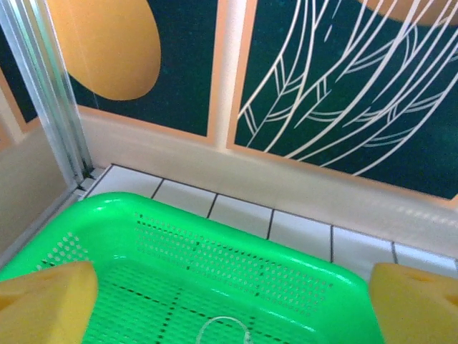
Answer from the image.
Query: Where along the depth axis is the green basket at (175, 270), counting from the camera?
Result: ~0.366m.
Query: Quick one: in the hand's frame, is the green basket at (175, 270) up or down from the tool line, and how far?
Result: 0.203m down.
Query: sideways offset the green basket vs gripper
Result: 0.070m left.
